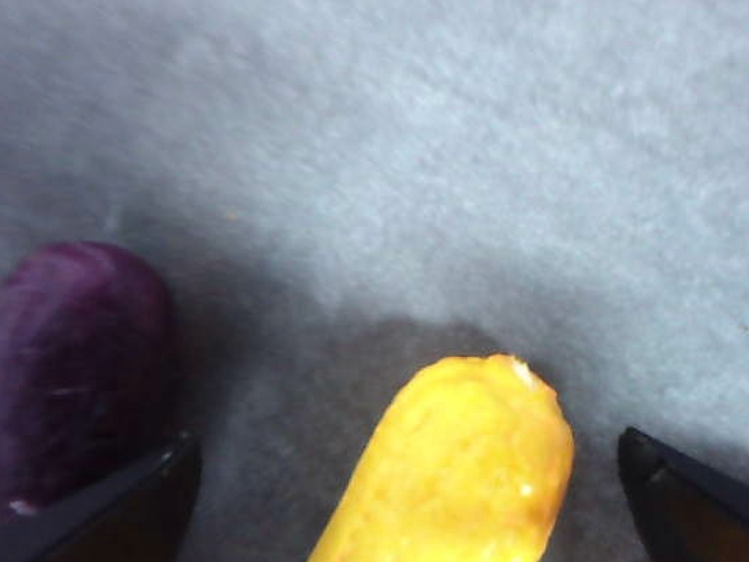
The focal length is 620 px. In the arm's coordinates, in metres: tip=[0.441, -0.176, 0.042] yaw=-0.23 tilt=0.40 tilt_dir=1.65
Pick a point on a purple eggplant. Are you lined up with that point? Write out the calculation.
Purple eggplant: pixel (62, 365)
Where the gripper would land: (411, 452)
Error right in the picture: about -0.071 m
Error up in the picture: about 0.018 m
Picture right, in the arm's axes = (cos(yaw), sin(yaw)) = (cos(-0.23), sin(-0.23)) = (0.974, -0.228)
Picture up, in the arm's axes = (-sin(yaw), cos(yaw)) = (0.228, 0.974)
Move = error right * picture right + error up * picture up = -0.071 * (0.974, -0.228) + 0.018 * (0.228, 0.974) = (-0.065, 0.034) m
New position = tip + move = (0.441, -0.176) + (-0.065, 0.034) = (0.376, -0.142) m
Distance to move = sqrt((-0.065)^2 + 0.034^2) = 0.073 m
Lined up (within 0.02 m)? 0.073 >= 0.02, so no
